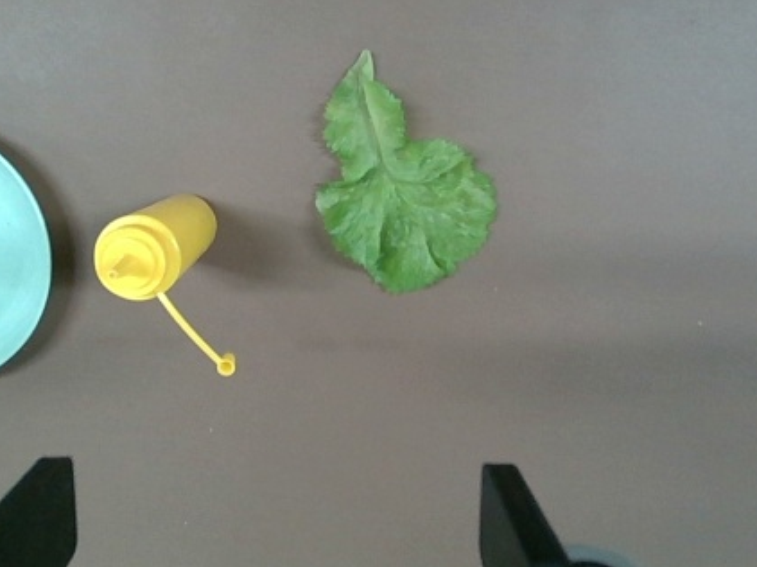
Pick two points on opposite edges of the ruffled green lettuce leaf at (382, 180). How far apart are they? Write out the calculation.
True span ~ 14.5 cm
Edges: (323, 119), (462, 262)
Span in pixels = sqrt((462 - 323)**2 + (262 - 119)**2) = 199 px
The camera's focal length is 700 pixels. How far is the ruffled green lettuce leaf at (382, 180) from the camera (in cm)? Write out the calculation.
Depth = focal length * true span / span in pixels = 700 * 14.5 / 199 = 51.0 cm
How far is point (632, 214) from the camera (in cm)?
50.6
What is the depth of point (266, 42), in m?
0.49
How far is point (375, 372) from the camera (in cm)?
53.0
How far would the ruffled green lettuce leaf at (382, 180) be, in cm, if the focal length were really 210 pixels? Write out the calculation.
Depth = focal length * true span / span in pixels = 210 * 14.5 / 199 = 15.3 cm
